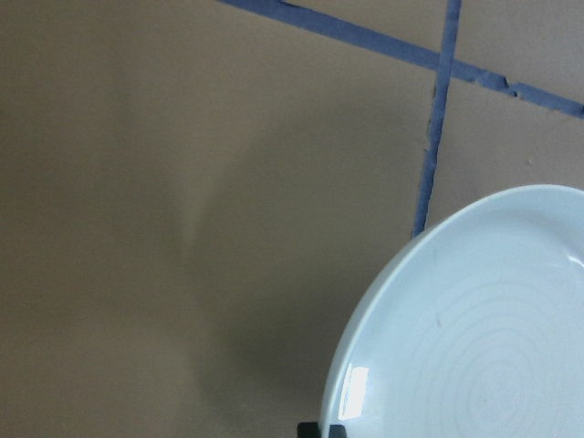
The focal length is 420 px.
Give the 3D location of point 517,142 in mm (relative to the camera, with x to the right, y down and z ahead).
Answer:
(138, -48, 259)

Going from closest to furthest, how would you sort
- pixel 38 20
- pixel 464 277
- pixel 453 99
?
1. pixel 38 20
2. pixel 464 277
3. pixel 453 99

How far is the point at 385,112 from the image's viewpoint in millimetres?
217

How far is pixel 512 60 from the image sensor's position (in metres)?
0.250

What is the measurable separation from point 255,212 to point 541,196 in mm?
122

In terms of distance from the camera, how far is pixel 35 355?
165 mm

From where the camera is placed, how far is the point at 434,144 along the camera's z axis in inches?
9.16

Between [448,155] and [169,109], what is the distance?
0.152 m

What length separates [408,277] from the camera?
17.1cm

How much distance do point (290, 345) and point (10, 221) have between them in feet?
0.432

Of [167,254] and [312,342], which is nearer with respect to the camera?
[167,254]

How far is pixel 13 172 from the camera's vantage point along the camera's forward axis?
0.155m

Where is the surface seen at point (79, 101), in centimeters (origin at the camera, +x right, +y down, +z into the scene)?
(-8.1, -4.5, 16.1)

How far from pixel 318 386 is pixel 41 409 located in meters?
0.124

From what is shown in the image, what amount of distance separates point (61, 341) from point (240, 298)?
0.244 ft

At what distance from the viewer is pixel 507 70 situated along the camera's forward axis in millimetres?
249

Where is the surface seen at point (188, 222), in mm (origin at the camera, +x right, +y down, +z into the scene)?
(-45, 1, 183)

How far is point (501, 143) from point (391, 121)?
3.21 inches

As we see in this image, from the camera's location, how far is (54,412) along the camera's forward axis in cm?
17.0

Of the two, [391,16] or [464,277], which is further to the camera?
[391,16]

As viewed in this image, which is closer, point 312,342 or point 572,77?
point 312,342

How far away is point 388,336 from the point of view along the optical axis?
0.172m

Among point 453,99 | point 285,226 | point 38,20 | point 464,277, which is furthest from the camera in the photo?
point 453,99
